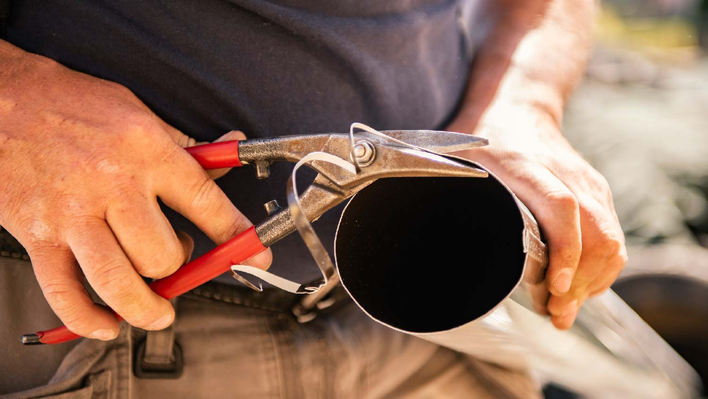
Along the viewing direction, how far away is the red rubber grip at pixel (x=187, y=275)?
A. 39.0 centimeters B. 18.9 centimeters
A
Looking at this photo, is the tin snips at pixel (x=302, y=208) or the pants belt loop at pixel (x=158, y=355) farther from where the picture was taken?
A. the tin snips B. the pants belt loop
B
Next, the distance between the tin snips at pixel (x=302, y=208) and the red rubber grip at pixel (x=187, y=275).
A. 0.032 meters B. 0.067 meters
B
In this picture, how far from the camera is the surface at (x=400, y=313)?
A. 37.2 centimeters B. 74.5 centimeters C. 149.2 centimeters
A
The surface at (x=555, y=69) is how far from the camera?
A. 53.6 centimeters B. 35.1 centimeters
A
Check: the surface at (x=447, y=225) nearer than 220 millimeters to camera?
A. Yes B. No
B
